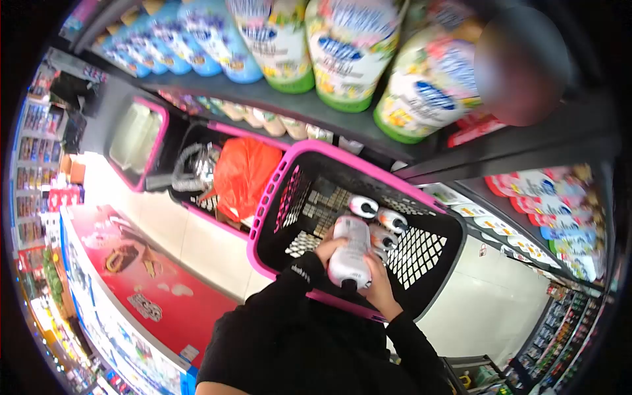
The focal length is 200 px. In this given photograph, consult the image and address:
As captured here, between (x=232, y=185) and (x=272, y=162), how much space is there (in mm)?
153

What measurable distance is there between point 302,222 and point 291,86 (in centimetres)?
68.6

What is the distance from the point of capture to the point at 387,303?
39.5cm

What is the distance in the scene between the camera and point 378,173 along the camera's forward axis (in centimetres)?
47.7

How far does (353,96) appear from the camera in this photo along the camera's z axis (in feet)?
0.866

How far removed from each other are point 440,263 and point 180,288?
4.380 feet

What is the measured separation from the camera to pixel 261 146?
65.9cm

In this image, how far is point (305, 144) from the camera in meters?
0.488

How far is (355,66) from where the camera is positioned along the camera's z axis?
0.188 meters

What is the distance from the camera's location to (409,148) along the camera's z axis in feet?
1.107

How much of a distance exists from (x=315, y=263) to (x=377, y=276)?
146 mm

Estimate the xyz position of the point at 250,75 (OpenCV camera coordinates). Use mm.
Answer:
(-126, -233, 309)

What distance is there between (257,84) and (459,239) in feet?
2.108

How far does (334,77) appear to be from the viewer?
22.5cm

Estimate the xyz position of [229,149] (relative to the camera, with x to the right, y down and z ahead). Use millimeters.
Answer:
(-307, -179, 637)

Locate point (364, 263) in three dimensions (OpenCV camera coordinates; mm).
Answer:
(104, 142, 434)

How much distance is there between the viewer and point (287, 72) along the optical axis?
0.258 meters
